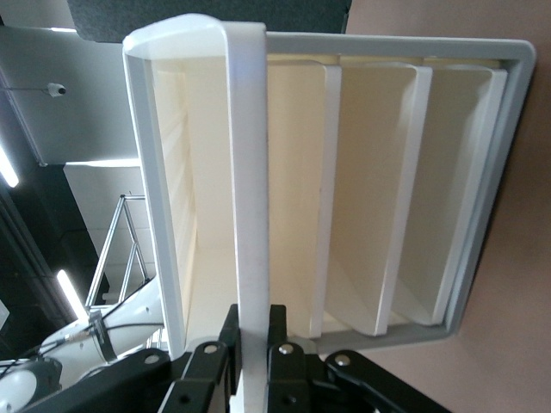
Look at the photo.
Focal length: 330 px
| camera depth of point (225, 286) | 35.6 cm. |
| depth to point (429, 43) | 22.8 cm. |
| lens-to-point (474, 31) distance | 31.1 cm. |
